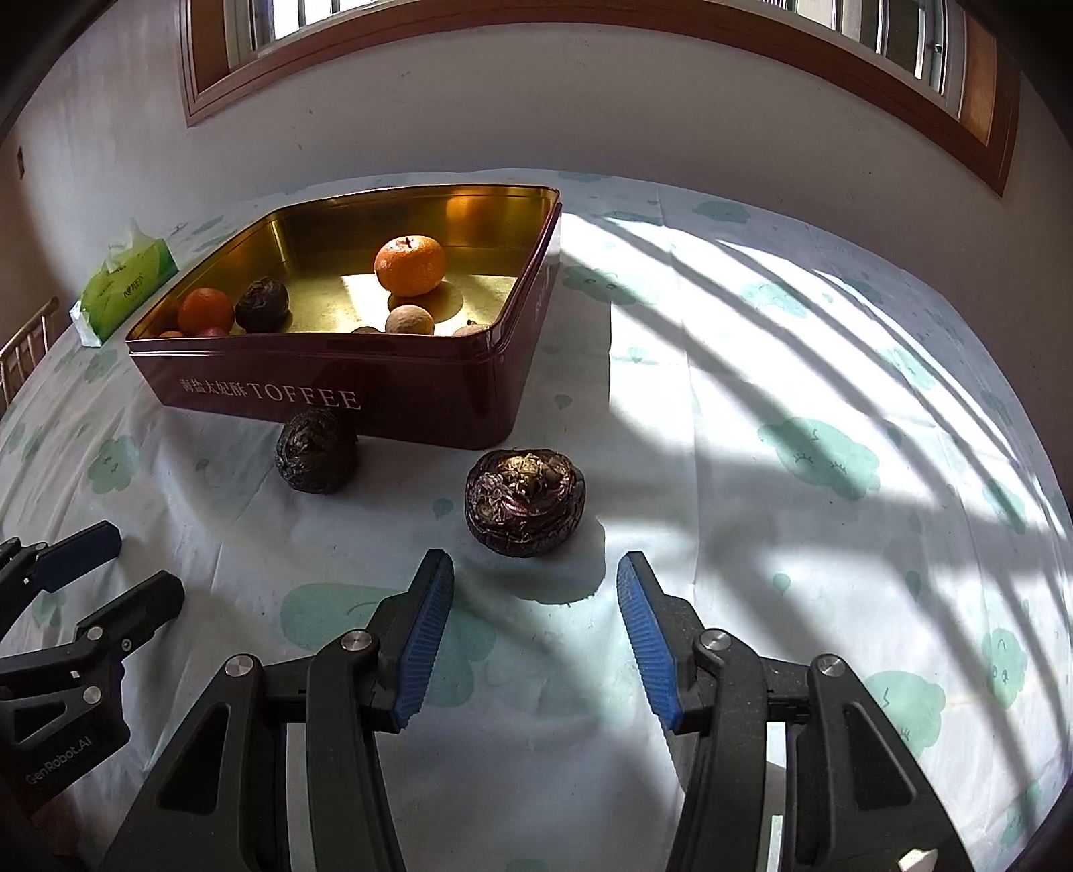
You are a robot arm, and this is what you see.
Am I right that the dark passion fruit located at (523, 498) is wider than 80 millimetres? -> No.
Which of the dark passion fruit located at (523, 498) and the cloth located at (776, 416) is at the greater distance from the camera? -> cloth
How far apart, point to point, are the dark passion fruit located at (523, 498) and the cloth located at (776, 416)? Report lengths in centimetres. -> 13.1
